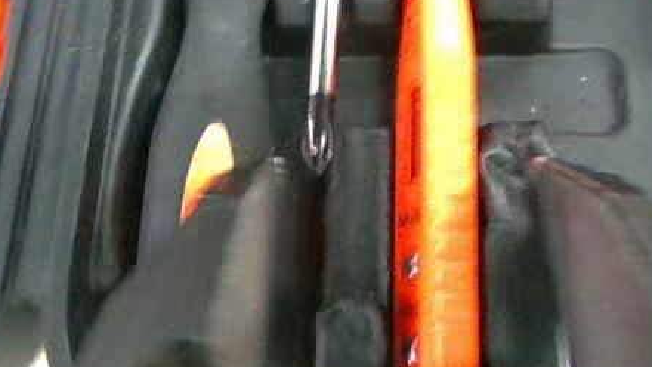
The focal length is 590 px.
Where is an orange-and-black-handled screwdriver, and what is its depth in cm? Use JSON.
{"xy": [438, 345], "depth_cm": 8.7}
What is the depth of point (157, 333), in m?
0.06
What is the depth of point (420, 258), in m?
0.09
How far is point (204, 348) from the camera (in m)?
0.06
